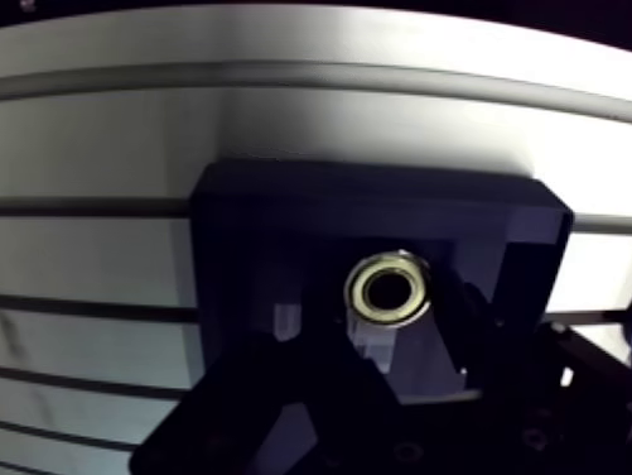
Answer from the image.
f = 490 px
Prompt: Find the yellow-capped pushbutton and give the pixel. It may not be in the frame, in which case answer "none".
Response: none

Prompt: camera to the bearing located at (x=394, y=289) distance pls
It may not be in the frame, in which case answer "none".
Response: About 18 centimeters.

